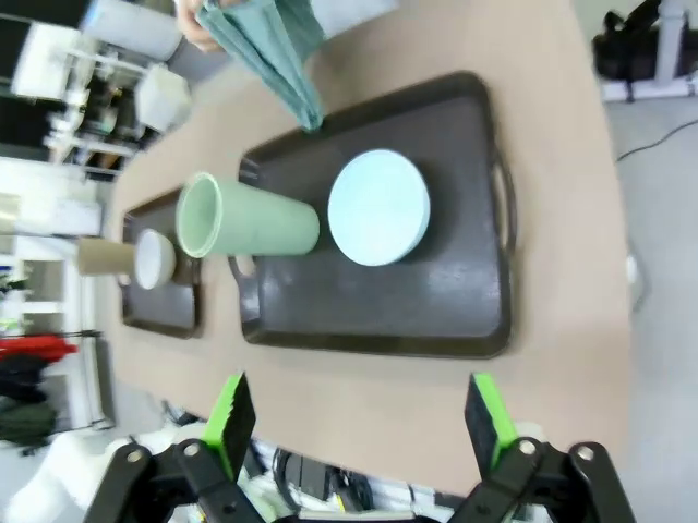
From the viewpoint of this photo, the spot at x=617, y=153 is 39 inches away.
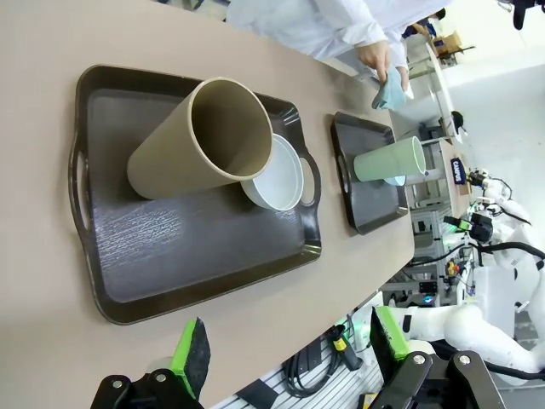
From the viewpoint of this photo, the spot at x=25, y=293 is 9 inches away.
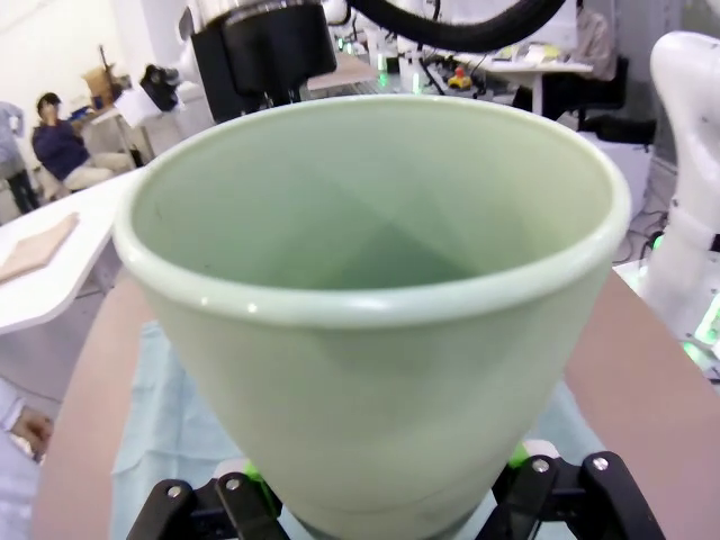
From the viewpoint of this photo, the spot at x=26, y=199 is 135 inches away.
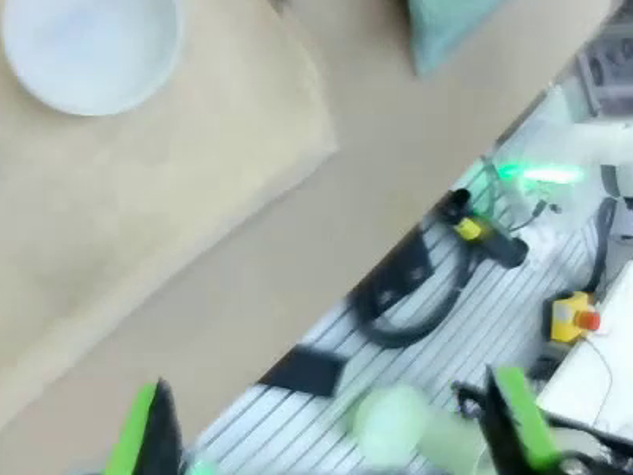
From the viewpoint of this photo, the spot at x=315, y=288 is 20 inches away.
